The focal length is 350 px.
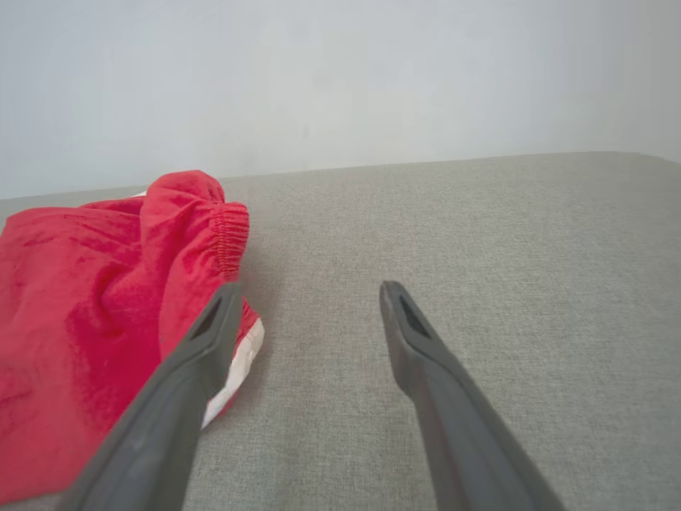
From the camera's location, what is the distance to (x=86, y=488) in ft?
0.162

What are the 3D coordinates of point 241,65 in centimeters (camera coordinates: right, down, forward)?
(-13.8, -26.5, 49.9)

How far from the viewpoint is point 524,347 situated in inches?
7.44

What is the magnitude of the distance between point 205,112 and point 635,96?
59.7cm

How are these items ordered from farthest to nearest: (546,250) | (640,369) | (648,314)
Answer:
1. (546,250)
2. (648,314)
3. (640,369)

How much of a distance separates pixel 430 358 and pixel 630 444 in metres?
0.140

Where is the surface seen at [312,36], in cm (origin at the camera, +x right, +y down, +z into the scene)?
(-3.6, -28.6, 47.4)

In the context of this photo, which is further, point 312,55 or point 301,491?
point 312,55

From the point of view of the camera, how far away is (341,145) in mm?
549

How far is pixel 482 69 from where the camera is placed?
478mm

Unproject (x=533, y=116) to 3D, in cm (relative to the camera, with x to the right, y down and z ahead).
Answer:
(26.7, -19.1, 50.3)

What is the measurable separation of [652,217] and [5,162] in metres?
0.933

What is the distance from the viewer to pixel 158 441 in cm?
5.8

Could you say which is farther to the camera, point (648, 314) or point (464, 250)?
point (464, 250)

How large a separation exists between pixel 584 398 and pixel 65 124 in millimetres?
754

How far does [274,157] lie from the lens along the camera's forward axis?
0.568 m

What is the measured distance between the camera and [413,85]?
496 millimetres

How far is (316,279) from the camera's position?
0.801 feet

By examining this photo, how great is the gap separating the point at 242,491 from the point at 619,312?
225mm

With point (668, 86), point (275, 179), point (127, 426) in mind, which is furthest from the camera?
point (668, 86)

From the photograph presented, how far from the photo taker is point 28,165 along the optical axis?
23.98 inches

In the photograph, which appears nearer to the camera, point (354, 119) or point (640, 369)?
point (640, 369)

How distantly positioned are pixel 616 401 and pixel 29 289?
300 mm
